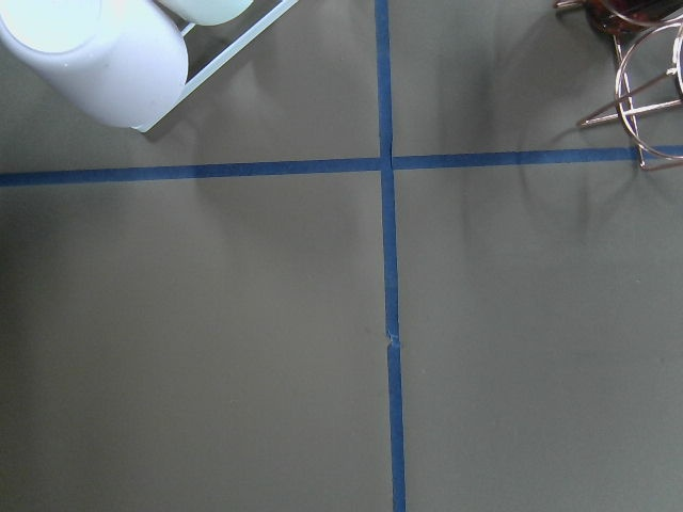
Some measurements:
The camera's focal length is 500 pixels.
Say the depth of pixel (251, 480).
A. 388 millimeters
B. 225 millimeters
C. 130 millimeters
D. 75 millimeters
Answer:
A.
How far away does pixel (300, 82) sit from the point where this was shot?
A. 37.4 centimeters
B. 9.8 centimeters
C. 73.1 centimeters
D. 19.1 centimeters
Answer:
A.
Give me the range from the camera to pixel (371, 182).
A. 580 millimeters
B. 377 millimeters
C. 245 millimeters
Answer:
B.
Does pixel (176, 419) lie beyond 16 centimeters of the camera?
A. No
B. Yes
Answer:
B.
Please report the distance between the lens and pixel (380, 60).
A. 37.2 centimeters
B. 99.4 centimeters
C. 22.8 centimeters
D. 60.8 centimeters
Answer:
A.
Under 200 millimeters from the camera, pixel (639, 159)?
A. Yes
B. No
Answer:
B.
